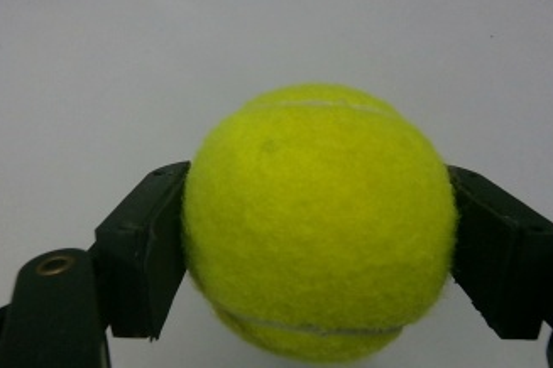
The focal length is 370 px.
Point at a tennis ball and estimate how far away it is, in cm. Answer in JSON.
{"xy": [318, 205], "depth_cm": 6.9}
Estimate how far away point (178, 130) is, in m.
0.209
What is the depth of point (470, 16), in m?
0.261
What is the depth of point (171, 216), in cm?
7.9
